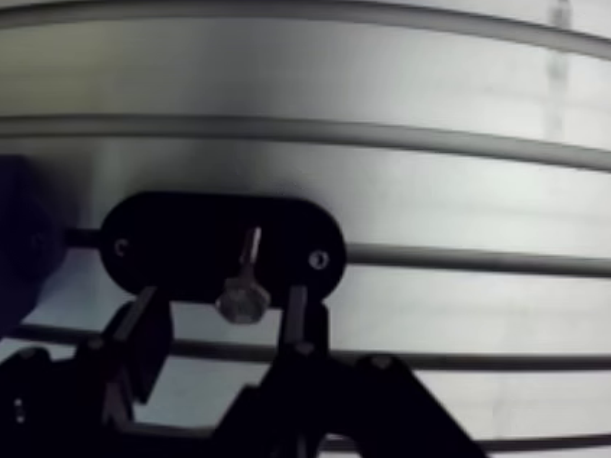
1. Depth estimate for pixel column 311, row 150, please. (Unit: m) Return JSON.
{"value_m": 0.222}
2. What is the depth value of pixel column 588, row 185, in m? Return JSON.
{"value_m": 0.222}
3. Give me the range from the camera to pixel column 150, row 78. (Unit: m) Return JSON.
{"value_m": 0.216}
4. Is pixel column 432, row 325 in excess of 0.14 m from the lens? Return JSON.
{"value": true}
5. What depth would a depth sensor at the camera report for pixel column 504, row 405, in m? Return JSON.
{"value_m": 0.251}
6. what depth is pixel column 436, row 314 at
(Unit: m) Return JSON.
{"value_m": 0.239}
